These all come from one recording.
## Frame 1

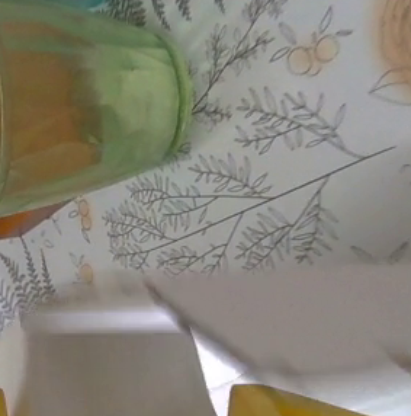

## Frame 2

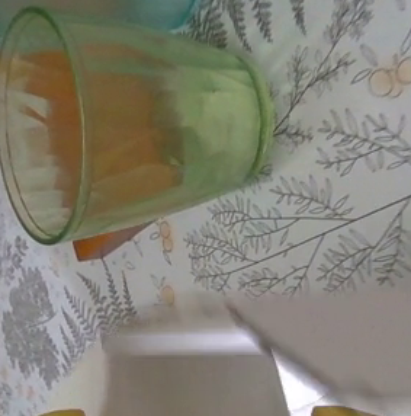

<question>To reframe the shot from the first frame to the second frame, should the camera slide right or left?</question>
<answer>left</answer>
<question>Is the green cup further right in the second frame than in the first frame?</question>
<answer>yes</answer>
